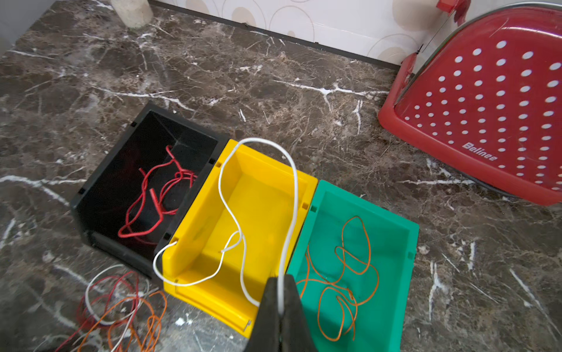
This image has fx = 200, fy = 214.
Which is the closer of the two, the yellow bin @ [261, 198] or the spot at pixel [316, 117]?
Pretty sure it's the yellow bin @ [261, 198].
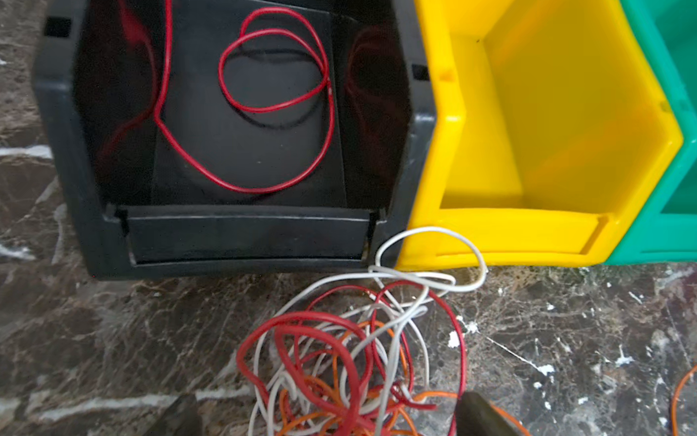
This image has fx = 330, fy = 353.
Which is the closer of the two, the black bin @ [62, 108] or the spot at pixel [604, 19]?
Pretty sure it's the black bin @ [62, 108].
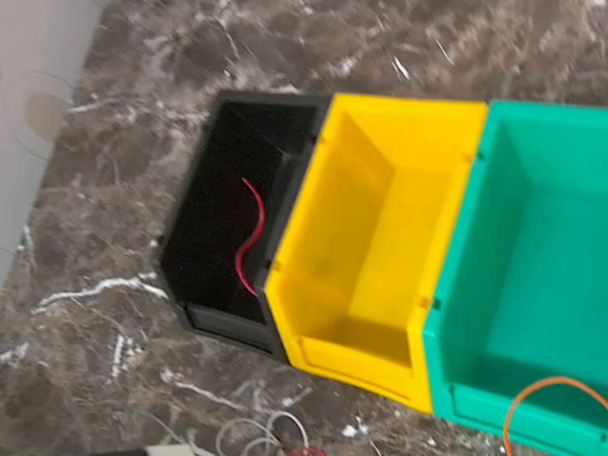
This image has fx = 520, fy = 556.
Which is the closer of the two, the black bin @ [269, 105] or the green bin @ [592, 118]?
Pretty sure it's the green bin.
